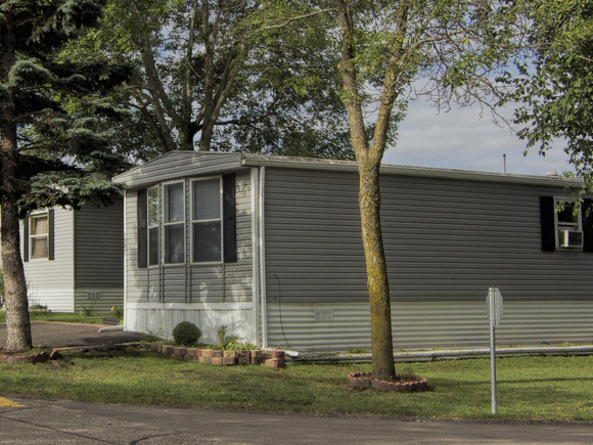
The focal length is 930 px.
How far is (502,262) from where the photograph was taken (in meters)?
20.6

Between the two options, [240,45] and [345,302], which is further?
[240,45]

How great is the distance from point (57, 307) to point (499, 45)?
1661cm

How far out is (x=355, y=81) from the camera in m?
14.3

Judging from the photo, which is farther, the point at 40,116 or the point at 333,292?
the point at 333,292

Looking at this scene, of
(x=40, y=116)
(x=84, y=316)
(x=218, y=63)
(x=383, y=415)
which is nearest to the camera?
(x=383, y=415)

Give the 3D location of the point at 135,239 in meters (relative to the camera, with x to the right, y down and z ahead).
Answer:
(-3.46, 0.38, 19.70)

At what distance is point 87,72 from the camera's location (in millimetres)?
15346

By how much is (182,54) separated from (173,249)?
12831mm

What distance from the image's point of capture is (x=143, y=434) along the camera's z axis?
888 cm

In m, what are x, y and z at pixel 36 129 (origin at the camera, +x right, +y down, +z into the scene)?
(-4.37, -1.57, 15.15)

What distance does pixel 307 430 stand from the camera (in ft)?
32.9

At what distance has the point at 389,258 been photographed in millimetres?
18668

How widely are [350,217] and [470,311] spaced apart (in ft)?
11.9

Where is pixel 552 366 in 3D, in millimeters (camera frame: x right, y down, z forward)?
(4731, 2709, 18607)

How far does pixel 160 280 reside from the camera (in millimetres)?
18659

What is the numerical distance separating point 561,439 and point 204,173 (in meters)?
9.07

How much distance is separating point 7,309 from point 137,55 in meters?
15.2

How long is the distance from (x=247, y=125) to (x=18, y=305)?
17.6 metres

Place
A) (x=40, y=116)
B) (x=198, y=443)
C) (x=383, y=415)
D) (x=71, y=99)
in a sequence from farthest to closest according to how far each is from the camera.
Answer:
(x=71, y=99)
(x=40, y=116)
(x=383, y=415)
(x=198, y=443)

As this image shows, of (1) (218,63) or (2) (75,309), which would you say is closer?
(2) (75,309)

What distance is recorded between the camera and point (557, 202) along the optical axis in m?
16.9

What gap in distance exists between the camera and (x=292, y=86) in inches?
1079
